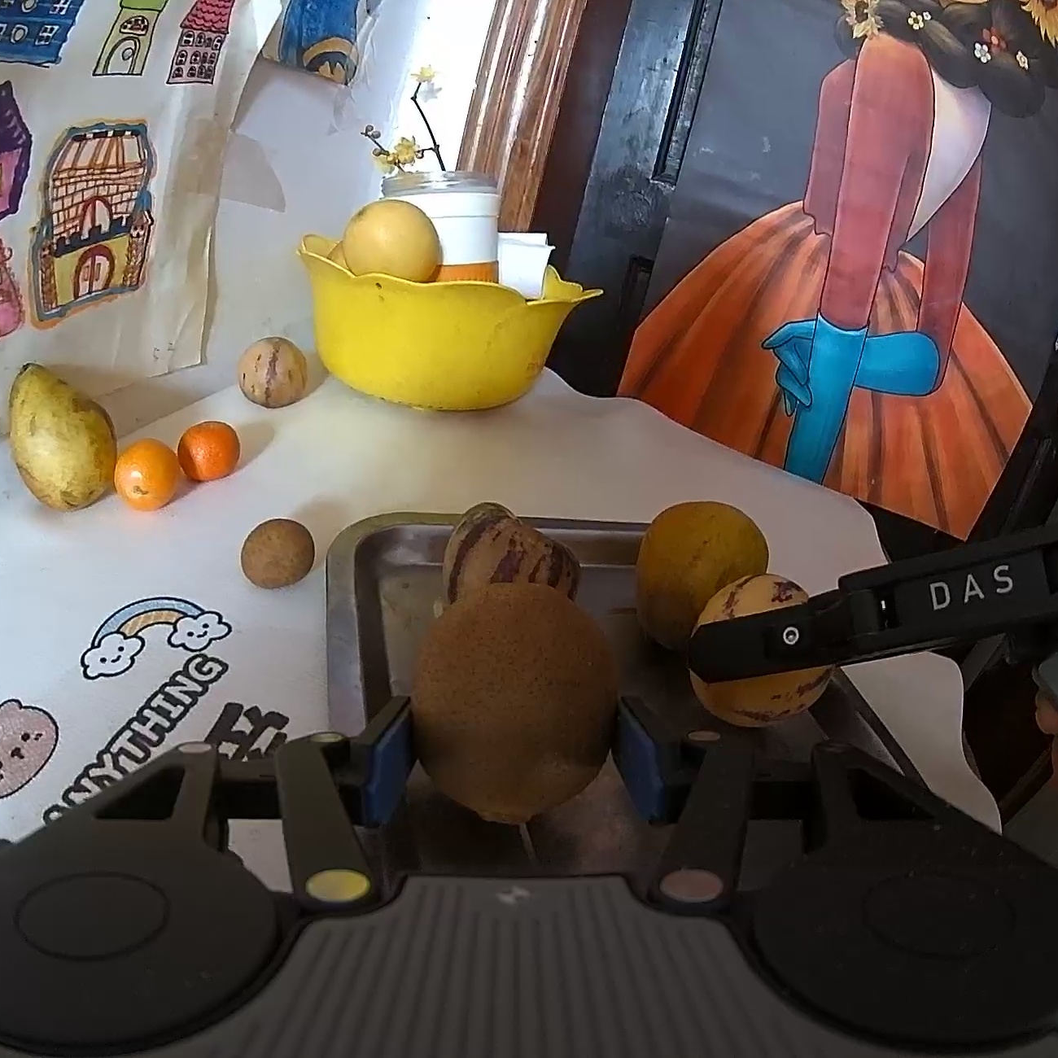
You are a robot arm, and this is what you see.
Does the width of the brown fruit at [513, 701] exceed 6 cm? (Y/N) N.
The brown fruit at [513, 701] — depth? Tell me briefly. About 12.7 cm from the camera.
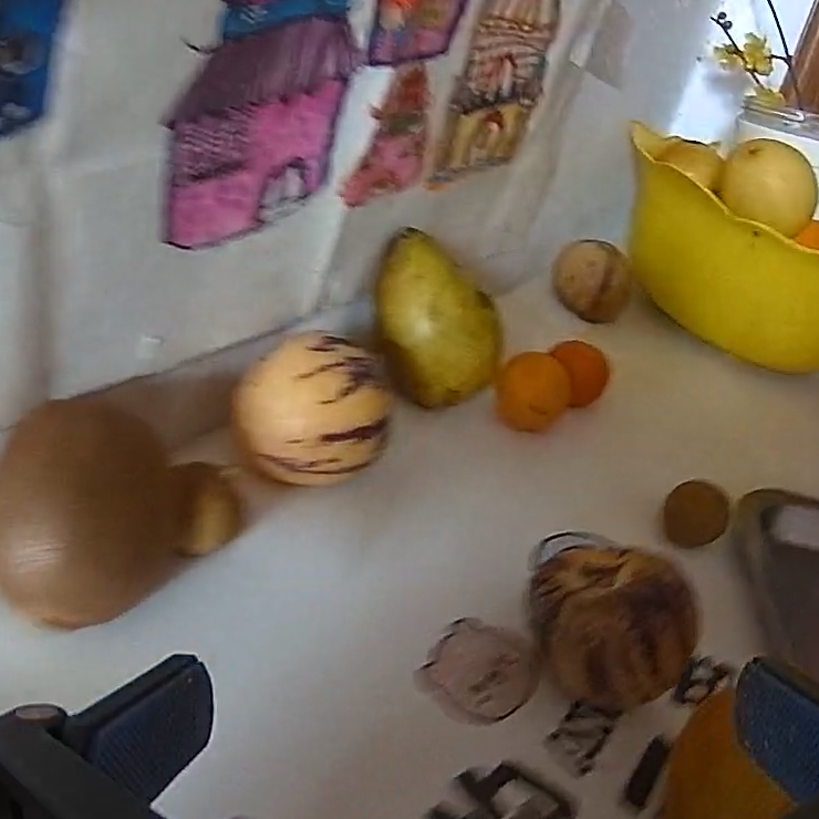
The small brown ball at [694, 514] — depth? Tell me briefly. About 31.6 cm from the camera.
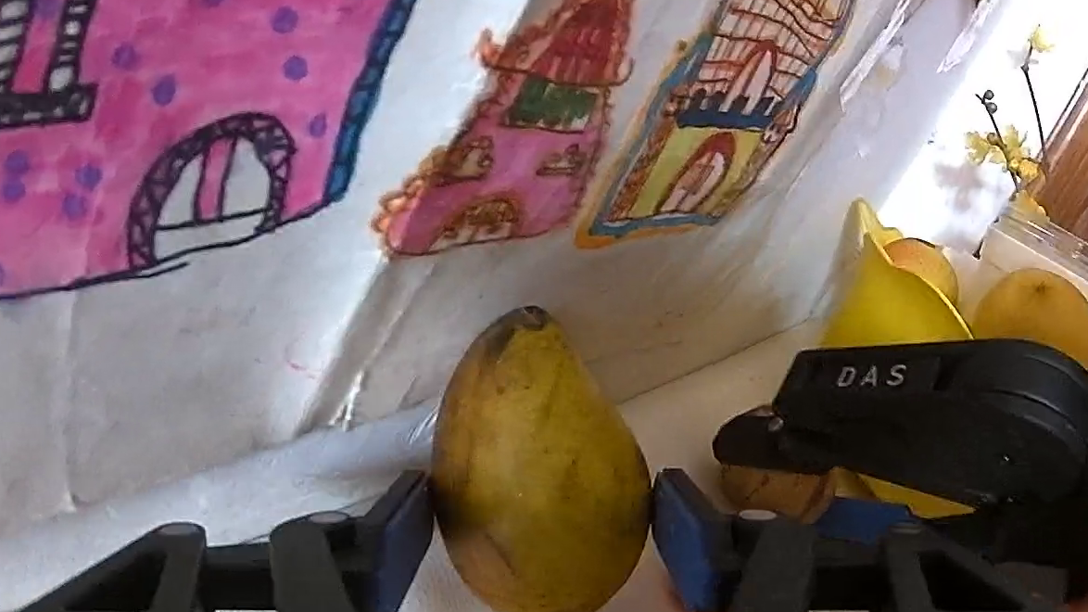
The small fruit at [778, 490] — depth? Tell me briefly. About 22.7 cm from the camera.
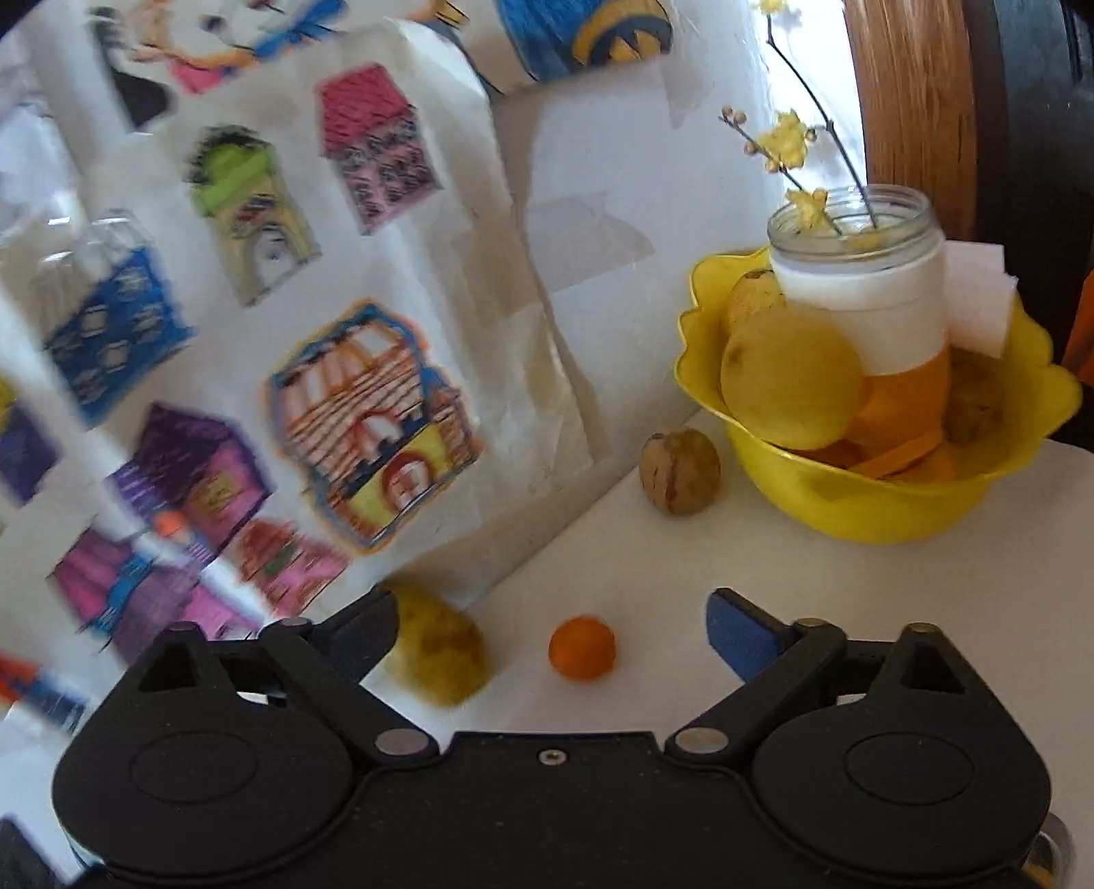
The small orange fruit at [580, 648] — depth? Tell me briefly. About 23.3 cm from the camera.
